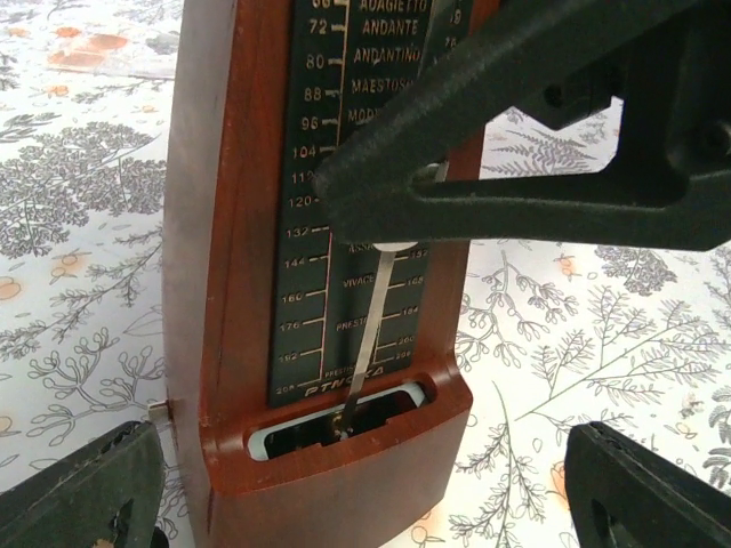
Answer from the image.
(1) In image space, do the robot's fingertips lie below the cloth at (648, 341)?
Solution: yes
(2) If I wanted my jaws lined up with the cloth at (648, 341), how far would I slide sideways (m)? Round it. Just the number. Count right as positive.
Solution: 0.16
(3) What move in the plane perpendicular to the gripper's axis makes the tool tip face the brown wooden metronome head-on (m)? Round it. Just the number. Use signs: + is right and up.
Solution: (-0.01, 0.07)
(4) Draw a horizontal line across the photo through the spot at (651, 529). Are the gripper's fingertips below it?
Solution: no
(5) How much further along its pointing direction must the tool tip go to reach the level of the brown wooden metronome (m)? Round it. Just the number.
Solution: 0.02
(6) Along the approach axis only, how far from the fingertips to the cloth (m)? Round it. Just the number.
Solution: 0.16
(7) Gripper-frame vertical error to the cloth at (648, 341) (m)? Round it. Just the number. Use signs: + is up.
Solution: -0.08
